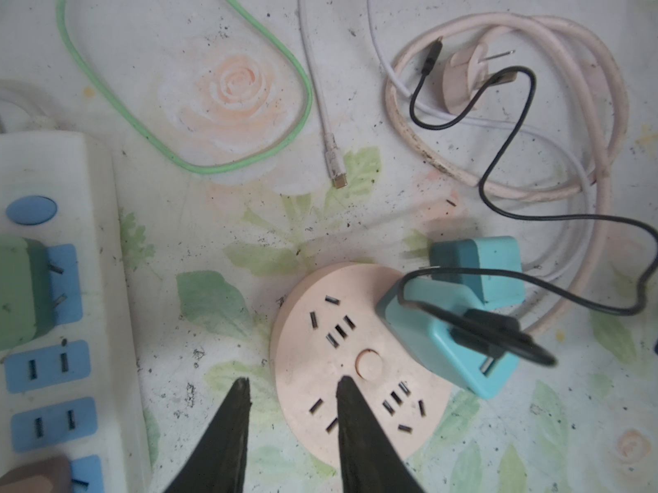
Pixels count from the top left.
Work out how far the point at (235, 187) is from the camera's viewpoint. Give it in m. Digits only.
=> 0.165
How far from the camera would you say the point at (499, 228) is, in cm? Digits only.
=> 21.6
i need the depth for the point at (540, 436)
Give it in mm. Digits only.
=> 216
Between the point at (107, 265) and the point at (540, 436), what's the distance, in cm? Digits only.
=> 29.2
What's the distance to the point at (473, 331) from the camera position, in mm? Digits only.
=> 107
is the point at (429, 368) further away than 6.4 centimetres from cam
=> yep
